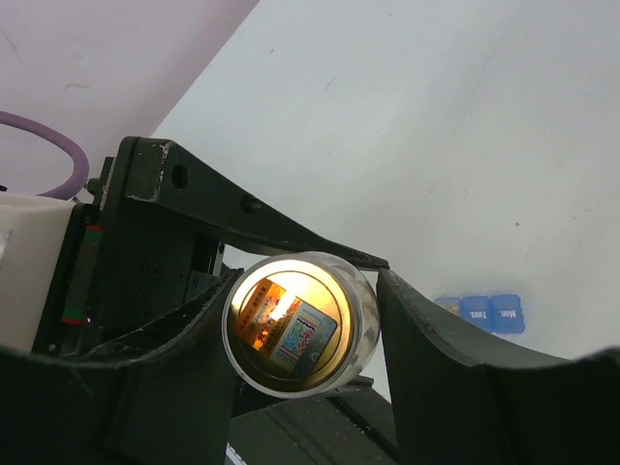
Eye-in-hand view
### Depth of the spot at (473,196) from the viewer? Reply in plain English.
Along the camera's viewing axis, the spot at (473,196) is 17.9 in out.

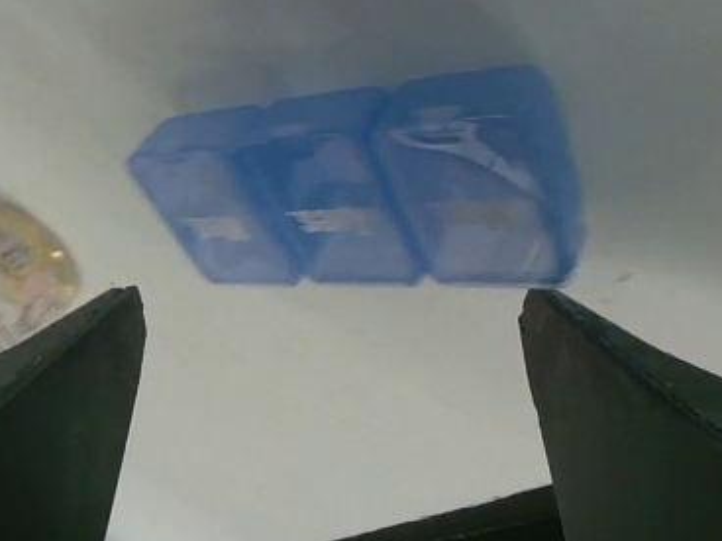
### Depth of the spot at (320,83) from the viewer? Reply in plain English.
Along the camera's viewing axis, the spot at (320,83) is 5.9 in out.

